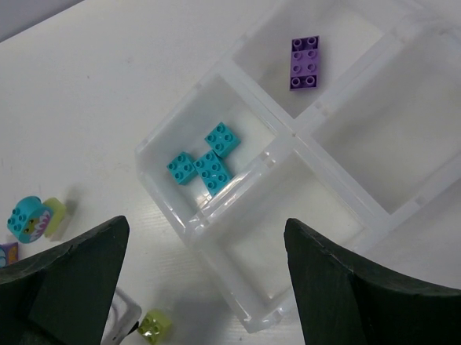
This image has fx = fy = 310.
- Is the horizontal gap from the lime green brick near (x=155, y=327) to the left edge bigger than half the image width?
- no
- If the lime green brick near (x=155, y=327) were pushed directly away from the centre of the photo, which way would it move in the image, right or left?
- left
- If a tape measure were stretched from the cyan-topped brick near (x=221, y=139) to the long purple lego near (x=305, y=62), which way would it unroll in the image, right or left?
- right
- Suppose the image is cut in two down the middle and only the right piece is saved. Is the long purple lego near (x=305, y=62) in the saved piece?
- yes
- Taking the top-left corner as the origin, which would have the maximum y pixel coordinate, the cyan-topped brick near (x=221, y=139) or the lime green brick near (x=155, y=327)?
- the lime green brick
